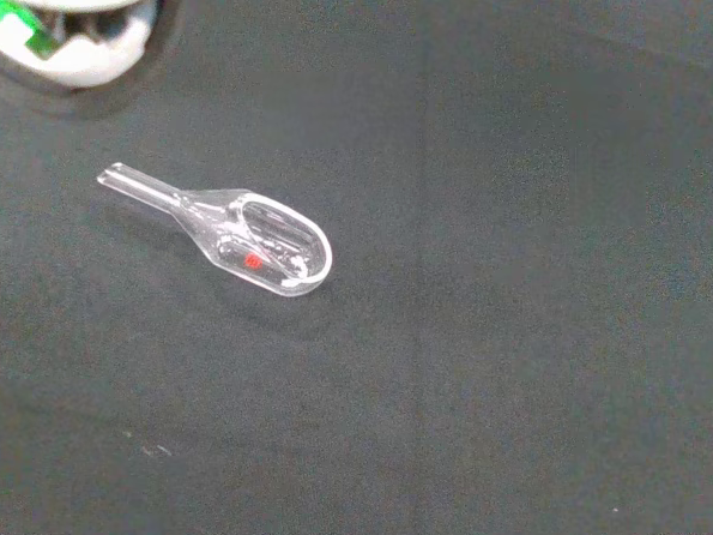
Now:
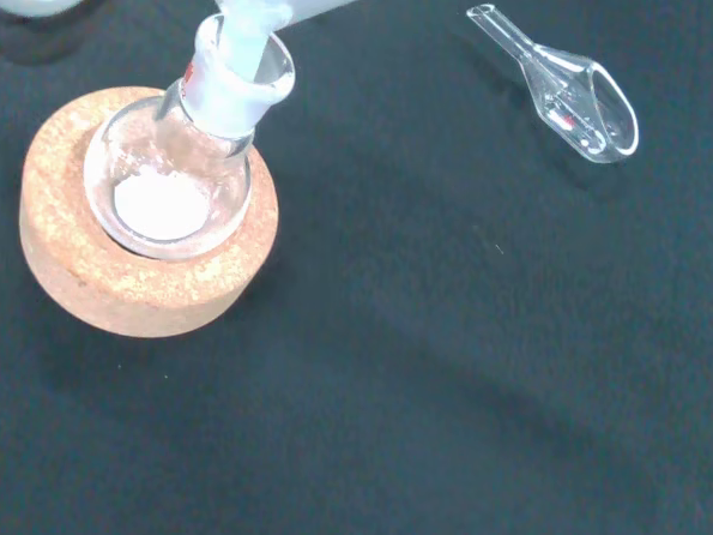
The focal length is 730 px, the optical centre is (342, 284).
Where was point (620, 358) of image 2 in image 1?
[349, 533]
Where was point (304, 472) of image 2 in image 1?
out of view
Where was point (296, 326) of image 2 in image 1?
out of view
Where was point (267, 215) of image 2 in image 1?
out of view
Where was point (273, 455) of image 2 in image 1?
out of view
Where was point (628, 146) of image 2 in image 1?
[322, 268]
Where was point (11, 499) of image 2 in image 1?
out of view
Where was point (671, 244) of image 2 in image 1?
[408, 357]
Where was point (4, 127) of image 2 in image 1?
out of view
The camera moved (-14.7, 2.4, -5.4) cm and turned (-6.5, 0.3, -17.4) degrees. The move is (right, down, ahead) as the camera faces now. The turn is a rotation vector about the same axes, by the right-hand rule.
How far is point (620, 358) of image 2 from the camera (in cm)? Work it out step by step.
In image 1: (349, 533)
Lens distortion: small
Corrected for the turn = (349, 533) rotated by (6.5, -0.3, 17.4) degrees = (285, 435)
Shift in x = 285 - 620 = -335 px
Pixels from centre = 285 - 342 = -57 px
Depth = (focal length × move right - pixels from centre × move ahead) / shift = (730 × (-14.7) - (-57) × (-5.4)) / (-335) = (-10731 - 307.8) / (-335) = -11038.8 / (-335) = 33.0 cm
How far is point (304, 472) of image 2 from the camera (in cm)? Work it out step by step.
In image 1: out of view, so can't triangulate
Estimated depth ≈ 24.9 cm
